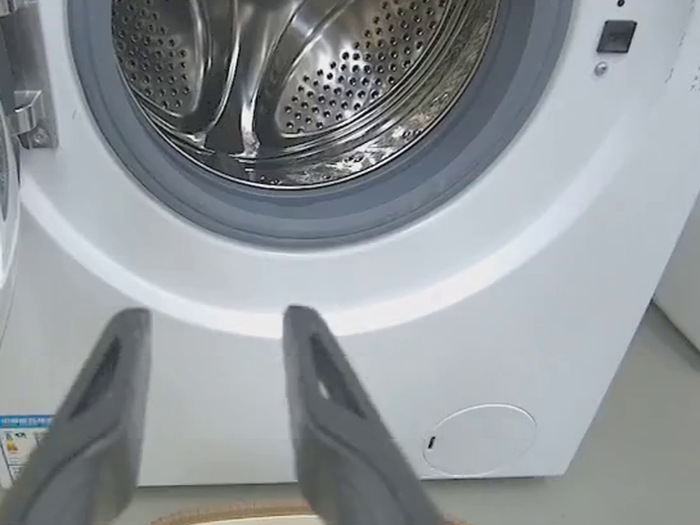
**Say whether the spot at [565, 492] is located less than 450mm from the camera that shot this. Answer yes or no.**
no

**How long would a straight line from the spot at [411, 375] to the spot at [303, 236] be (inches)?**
6.9in

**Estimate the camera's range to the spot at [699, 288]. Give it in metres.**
0.957m

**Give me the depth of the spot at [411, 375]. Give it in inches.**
23.4in

